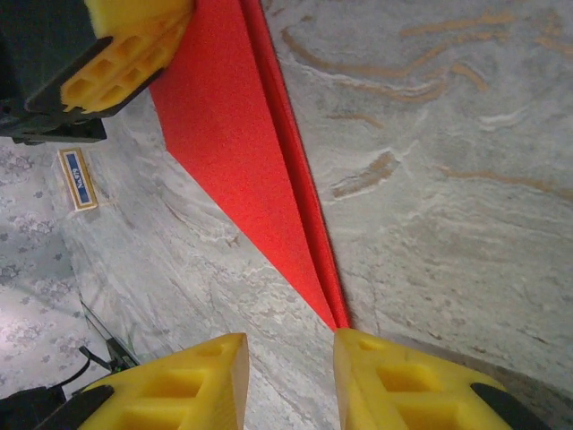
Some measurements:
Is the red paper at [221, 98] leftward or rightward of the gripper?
Left

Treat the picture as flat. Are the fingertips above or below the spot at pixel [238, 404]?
Above

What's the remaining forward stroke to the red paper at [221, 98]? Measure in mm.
69 millimeters

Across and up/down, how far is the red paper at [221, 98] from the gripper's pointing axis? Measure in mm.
Left: 26 millimeters, up: 56 millimeters

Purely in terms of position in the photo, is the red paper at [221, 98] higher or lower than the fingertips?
Higher

